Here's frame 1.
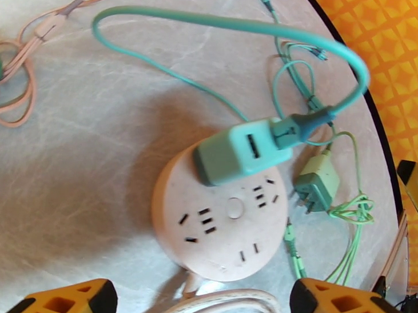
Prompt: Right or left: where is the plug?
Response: Right

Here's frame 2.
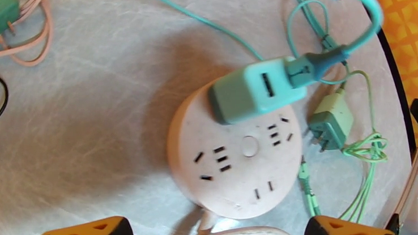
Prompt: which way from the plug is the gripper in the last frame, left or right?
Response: Left

